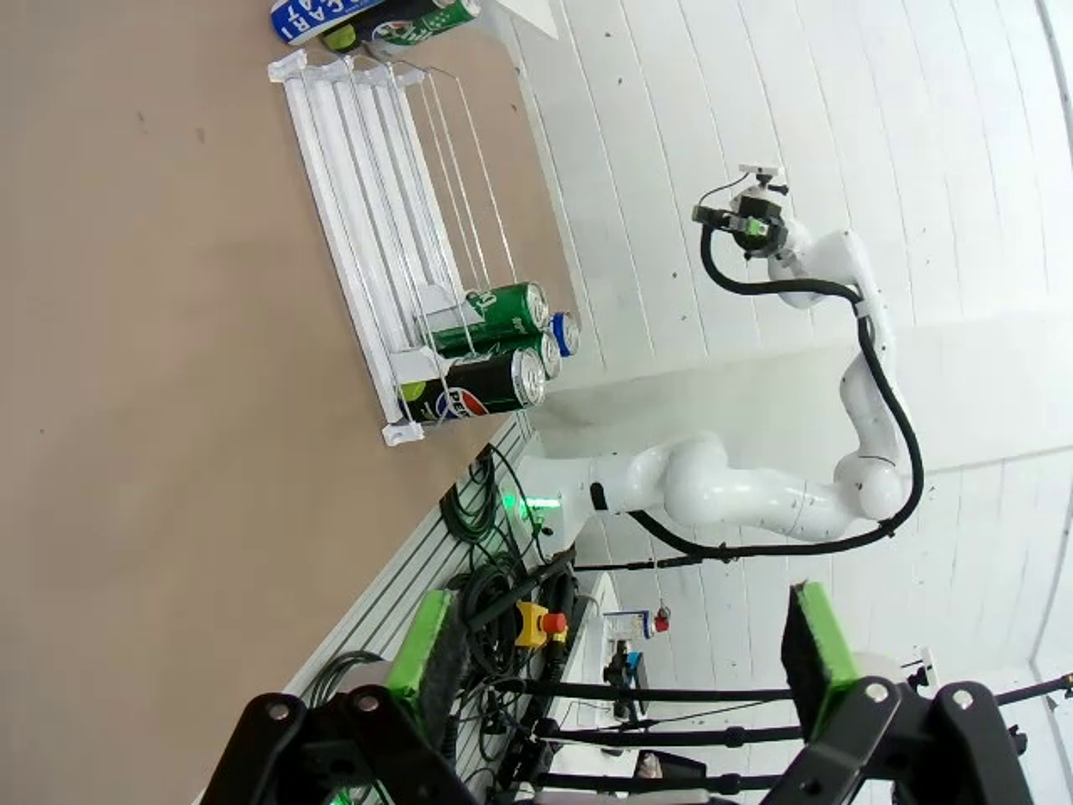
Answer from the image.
If I push the rack at (x=352, y=113) from its right side, will it move away from the centre or toward the centre of the photo?
A) away from the centre
B) toward the centre
A
Which half of the picture (left or right) would you mask so that the part of the rack at (x=352, y=113) stays visible?
A) left
B) right
B
